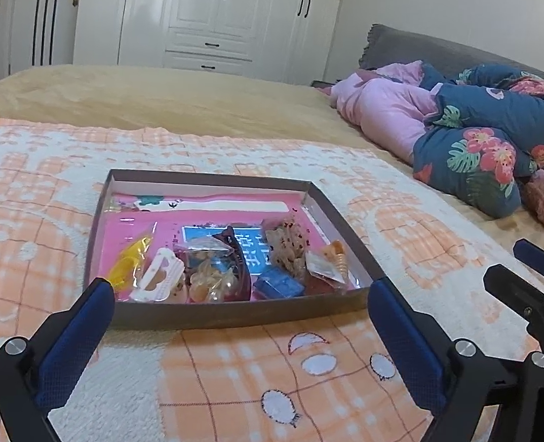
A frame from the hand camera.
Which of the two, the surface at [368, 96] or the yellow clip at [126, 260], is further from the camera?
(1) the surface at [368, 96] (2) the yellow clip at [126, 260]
1
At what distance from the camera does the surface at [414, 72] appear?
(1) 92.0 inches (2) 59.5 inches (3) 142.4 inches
2
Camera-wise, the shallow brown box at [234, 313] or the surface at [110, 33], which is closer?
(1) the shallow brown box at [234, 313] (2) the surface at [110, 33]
1
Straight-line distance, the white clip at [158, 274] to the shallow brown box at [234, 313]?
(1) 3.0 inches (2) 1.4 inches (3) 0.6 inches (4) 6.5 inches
1
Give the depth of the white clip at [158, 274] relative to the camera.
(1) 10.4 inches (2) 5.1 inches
1
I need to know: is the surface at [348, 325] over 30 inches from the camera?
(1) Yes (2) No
2
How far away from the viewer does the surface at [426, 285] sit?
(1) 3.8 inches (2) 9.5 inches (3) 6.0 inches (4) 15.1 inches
4
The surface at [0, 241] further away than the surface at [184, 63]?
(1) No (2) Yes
1
